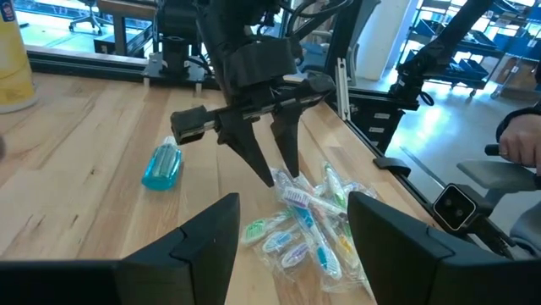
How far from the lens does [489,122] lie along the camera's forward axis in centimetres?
375.6

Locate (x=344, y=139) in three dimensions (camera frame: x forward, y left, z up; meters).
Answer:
(0.515, -0.136, 0.029)

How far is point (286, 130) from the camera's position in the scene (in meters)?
0.299

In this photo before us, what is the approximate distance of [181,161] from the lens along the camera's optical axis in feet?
1.203

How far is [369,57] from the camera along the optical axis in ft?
12.702

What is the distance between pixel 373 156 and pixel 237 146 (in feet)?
0.913

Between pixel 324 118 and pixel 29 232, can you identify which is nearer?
pixel 29 232

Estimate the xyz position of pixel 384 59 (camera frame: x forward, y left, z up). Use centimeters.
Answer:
(388.8, -159.9, 135.7)

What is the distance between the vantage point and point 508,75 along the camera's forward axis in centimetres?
389.6

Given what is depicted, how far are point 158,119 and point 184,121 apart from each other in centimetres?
22.9

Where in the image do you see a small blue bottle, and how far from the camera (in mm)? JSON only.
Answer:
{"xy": [162, 165], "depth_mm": 323}

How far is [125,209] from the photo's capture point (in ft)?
0.916

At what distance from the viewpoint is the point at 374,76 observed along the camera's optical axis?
13.204ft

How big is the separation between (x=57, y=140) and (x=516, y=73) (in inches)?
207.75

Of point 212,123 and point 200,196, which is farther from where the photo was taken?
point 200,196

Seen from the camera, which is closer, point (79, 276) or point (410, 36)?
point (79, 276)

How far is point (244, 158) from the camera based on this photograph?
0.295m

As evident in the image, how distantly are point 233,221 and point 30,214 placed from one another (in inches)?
10.65
